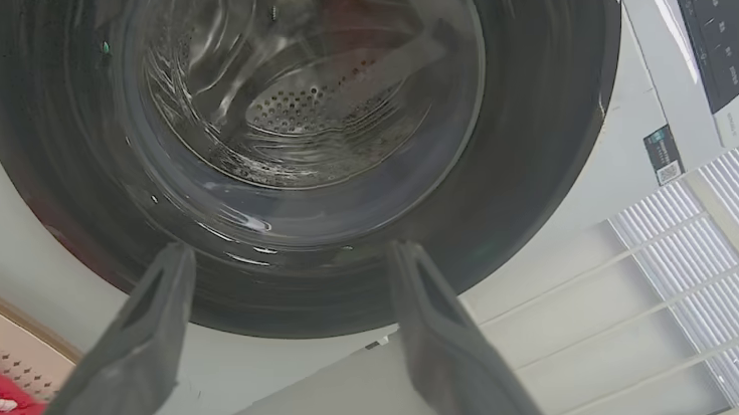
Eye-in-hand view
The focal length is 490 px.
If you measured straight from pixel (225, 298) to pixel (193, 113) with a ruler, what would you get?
0.182 metres.
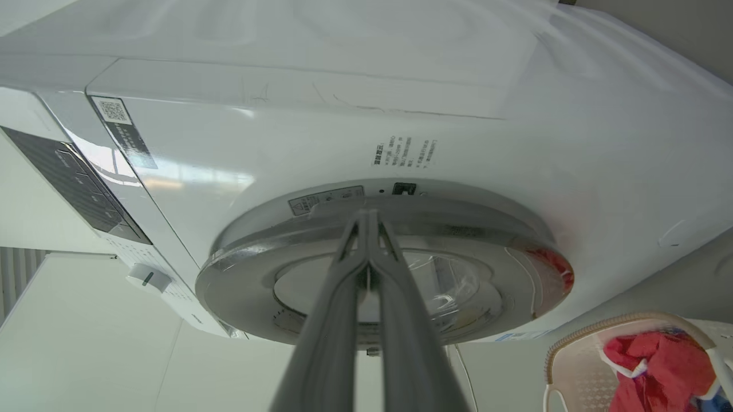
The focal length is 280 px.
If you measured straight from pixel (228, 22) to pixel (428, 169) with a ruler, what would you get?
0.265 metres.
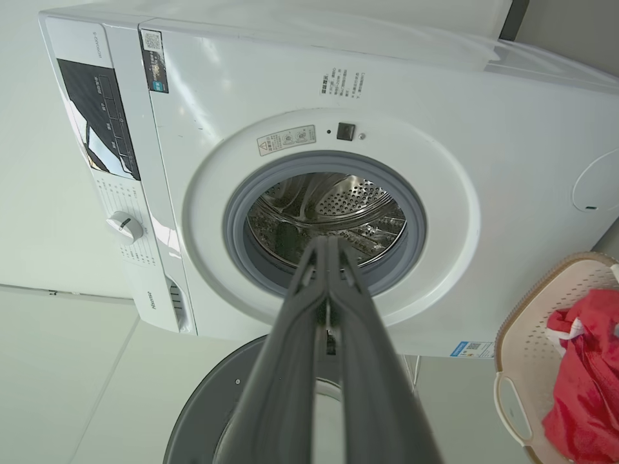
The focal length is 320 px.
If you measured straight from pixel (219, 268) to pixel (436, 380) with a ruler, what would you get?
0.926 metres.
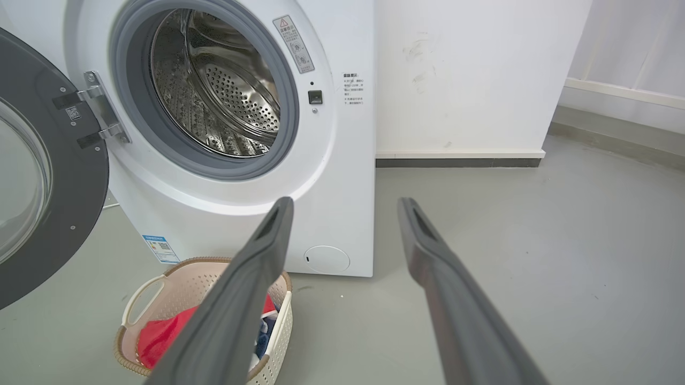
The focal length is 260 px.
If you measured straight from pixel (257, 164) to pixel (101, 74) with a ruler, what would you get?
0.312 metres.
